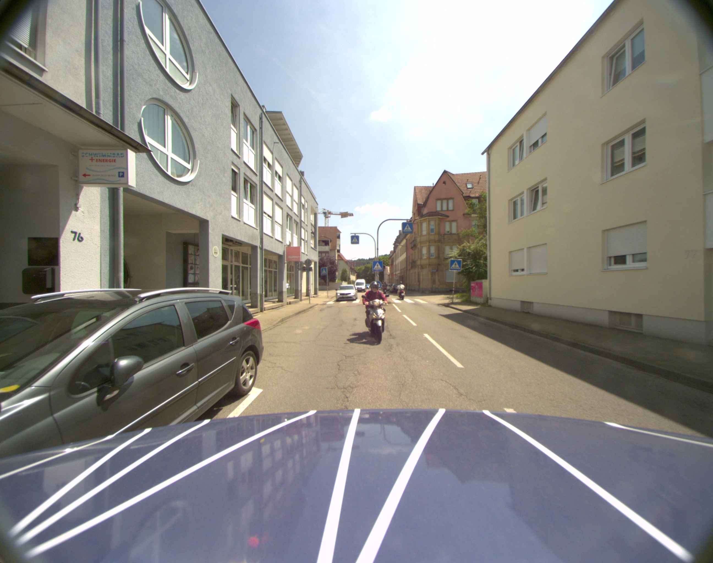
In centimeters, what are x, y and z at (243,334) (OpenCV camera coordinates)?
(-169, 73, 370)

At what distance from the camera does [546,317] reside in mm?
10563

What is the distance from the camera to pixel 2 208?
13.9 feet

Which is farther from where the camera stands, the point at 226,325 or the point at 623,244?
the point at 623,244

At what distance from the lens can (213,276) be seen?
29.3 feet

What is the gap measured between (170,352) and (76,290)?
4.21m

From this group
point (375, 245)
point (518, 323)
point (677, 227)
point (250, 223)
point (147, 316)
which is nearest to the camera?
point (147, 316)

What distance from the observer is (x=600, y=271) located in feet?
26.3

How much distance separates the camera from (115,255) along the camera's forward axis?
5376mm

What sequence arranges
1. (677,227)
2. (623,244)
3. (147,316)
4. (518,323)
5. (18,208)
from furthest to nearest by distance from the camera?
(518,323)
(623,244)
(677,227)
(18,208)
(147,316)

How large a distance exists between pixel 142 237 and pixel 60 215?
5117mm

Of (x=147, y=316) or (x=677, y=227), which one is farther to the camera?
(x=677, y=227)

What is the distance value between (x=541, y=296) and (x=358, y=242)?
1652cm

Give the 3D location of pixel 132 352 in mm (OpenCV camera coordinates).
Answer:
(-2987, 896, 3321)

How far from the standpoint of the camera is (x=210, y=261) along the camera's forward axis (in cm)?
877

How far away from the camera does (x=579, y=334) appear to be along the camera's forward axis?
7881 mm

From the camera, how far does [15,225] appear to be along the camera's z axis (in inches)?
167

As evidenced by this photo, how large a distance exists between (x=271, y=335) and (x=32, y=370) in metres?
5.93

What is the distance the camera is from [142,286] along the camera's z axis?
8.88 meters

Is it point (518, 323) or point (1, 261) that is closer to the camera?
point (1, 261)

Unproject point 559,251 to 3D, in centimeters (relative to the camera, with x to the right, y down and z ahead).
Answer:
(786, -128, 979)

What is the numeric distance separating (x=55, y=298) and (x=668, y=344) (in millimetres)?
13149

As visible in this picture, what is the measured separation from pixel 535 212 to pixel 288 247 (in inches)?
570
